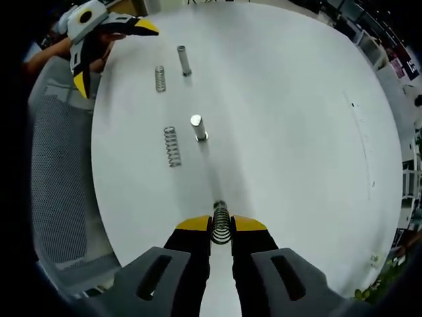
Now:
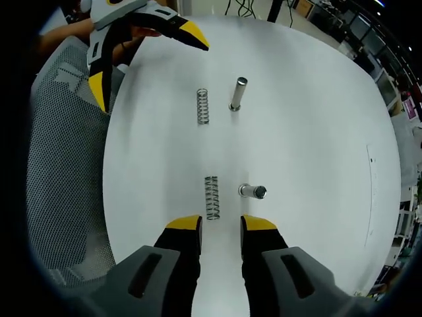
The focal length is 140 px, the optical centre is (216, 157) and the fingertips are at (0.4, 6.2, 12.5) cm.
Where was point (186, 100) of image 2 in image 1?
[150, 78]
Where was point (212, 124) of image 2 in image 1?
[169, 90]
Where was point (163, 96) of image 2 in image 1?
[134, 81]
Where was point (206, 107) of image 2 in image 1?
[163, 79]
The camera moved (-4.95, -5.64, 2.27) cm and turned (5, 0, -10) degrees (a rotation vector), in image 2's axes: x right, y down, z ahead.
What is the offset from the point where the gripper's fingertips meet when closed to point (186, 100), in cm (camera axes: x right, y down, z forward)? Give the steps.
In image 1: (150, 78)
Lens distortion: too large to triangulate
Depth by eye ≈ 19.0 cm
Right of the camera ≈ -4.4 cm
Down from the camera ≈ -8.4 cm
Offset = (right, down, depth) − fingertips = (-4.4, -8.4, 19.0) − (0.4, 6.2, 12.5) = (-4.8, -14.6, 6.5) cm
Between the fingers? no
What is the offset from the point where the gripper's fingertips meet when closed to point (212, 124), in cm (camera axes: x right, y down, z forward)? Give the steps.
In image 1: (169, 90)
Lens distortion: too large to triangulate
Depth by eye ≈ 18.2 cm
Right of the camera = (x − centre x) × depth ÷ focal length = (212 − 216) × 18.2 ÷ 140 = -0.5 cm
Down from the camera = (y − centre y) × depth ÷ focal length = (124 − 157) × 18.2 ÷ 140 = -4.3 cm
Offset = (right, down, depth) − fingertips = (-0.5, -4.3, 18.2) − (0.4, 6.2, 12.5) = (-0.9, -10.5, 5.7) cm
Between the fingers? no
